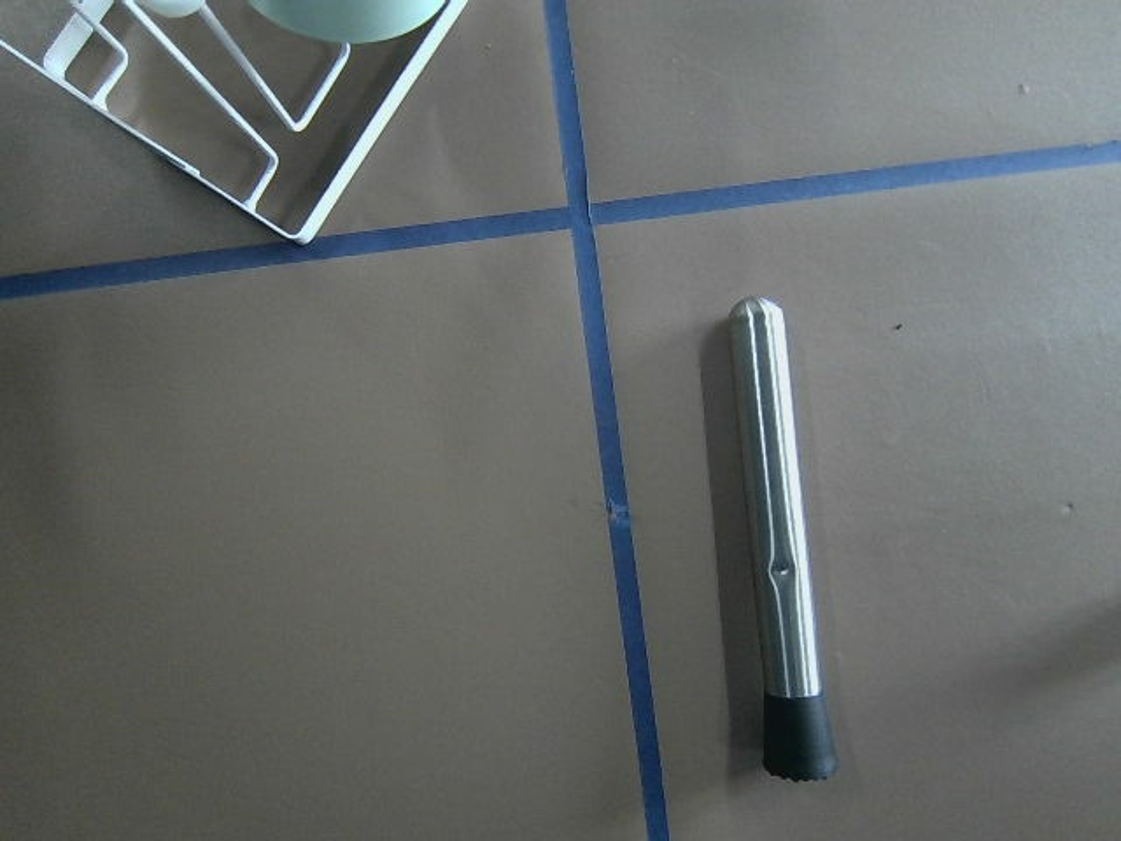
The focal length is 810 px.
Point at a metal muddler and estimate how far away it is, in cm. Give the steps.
Position in the image: (799, 752)
Edges: (764, 300), (802, 781)
Size in pixels = √((802 − 764)² + (781 − 300)²) = 482 px
Real size ≈ 20.8 cm
Depth = focal length × real size ÷ size in pixels = 810 × 20.8 ÷ 482 = 35.0 cm
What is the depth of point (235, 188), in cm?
35.6
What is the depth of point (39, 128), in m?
0.353
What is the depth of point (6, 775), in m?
0.359
